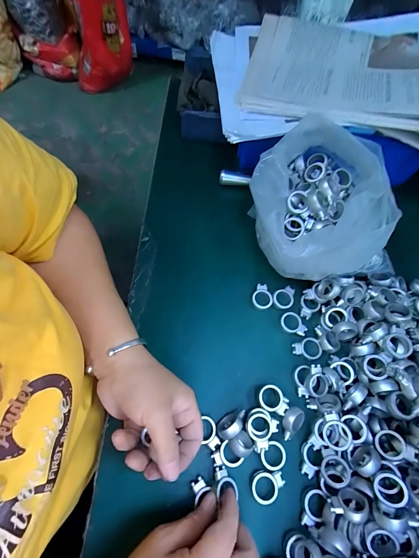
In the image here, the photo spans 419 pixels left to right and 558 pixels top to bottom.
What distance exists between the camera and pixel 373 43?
14.71 inches

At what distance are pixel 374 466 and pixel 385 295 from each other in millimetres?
181

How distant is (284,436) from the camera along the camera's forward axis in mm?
281

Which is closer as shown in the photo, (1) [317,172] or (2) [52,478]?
(2) [52,478]

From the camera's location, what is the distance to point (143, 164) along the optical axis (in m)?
1.402

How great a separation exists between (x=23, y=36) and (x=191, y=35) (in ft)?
4.362

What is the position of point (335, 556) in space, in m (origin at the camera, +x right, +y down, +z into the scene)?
(0.112, 0.247, 0.241)

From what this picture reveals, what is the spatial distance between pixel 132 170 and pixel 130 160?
70mm

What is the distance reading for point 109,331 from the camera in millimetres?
248

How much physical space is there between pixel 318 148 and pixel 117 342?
0.324 meters

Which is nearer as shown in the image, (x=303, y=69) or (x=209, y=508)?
(x=209, y=508)

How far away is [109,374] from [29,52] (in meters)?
2.765

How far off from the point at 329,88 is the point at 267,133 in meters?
0.101

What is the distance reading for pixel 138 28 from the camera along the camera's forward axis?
2.080m

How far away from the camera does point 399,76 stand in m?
0.347

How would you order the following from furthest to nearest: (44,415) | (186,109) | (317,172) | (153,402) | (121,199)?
(121,199)
(186,109)
(317,172)
(153,402)
(44,415)

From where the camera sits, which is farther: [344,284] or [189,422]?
[344,284]

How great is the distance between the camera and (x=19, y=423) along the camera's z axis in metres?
0.170

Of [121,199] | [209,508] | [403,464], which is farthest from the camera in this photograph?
[121,199]

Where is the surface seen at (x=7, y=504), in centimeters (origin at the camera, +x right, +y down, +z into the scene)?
(-12.4, 13.9, 16.6)

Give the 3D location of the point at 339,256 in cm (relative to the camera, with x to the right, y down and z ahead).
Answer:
(12.9, -2.3, 26.9)

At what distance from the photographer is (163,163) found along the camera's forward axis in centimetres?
42.8

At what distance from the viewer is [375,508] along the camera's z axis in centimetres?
23.9
